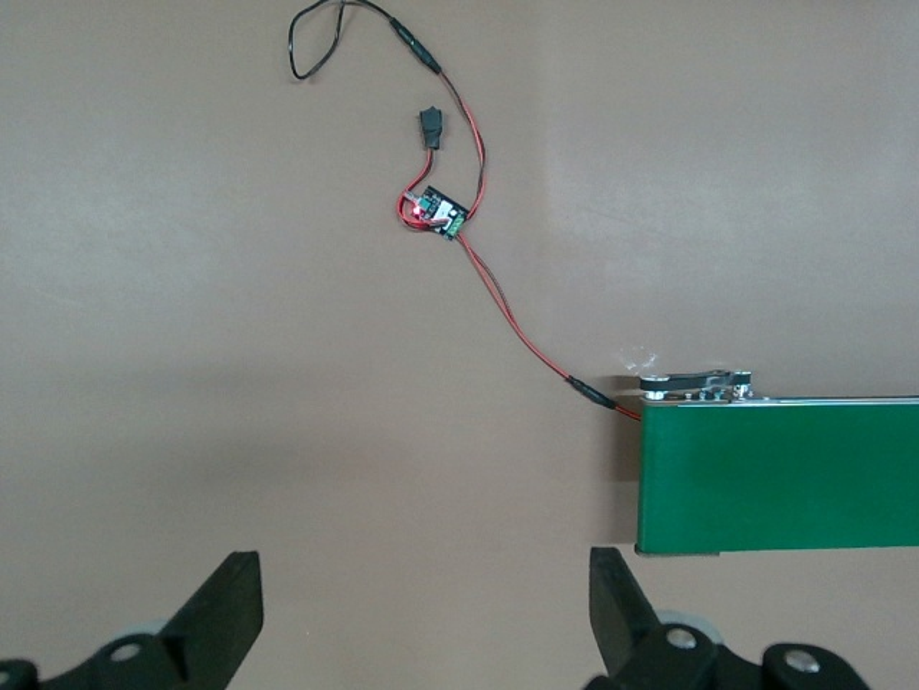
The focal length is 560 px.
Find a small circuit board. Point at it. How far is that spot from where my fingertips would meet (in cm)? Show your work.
Where the fingertips would meet: at (429, 562), depth ≈ 16.4 cm
Small circuit board: at (435, 207), depth ≈ 55.7 cm
Forward = object depth - fingertip depth = 55.7 - 16.4 = 39.3 cm
Right of the fingertips ≈ -1.8 cm
Down from the fingertips ≈ -20.6 cm
Straight-line distance = √(forward² + right² + down²) = √(39.3² + (-1.8)² + (-20.6)²) = 44.4 cm
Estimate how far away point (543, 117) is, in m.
0.559
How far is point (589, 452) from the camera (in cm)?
60.5
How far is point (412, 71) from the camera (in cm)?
54.9
